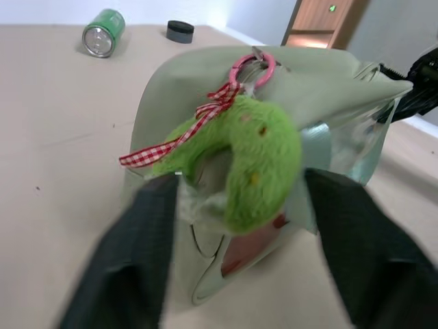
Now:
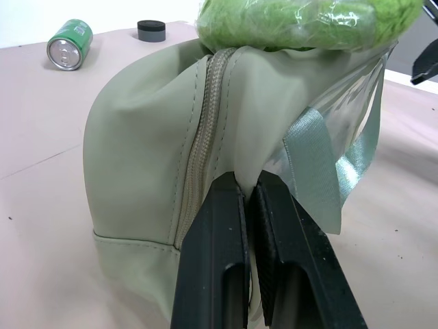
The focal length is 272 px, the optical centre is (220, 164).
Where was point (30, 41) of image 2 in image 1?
[64, 22]
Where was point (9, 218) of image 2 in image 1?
[37, 188]
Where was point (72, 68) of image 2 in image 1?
[103, 56]
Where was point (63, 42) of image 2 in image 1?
[98, 30]
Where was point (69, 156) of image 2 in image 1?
[96, 139]
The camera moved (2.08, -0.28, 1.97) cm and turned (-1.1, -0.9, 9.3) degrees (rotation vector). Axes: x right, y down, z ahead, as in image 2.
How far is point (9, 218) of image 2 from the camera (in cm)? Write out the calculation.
In image 1: (37, 188)
Lens distortion: too large to triangulate
Estimated depth ~ 20.9 cm
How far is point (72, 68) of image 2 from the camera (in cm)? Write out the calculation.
In image 1: (103, 56)
Lens distortion: small
With the camera's turn undone = (103, 56) rotated by (1.1, 0.9, -9.3) degrees = (91, 71)
Parallax in x = 91 - 72 = 19 px
Pixels from centre = 91 - 220 = -129 px
Depth = (focal length * move right - pixels from centre * move ahead) / parallax = (272 * 2.08 - (-129) * 1.97) / 19 = (565.76 - (-254.13)) / 19 = 819.89 / 19 = 43.2 cm
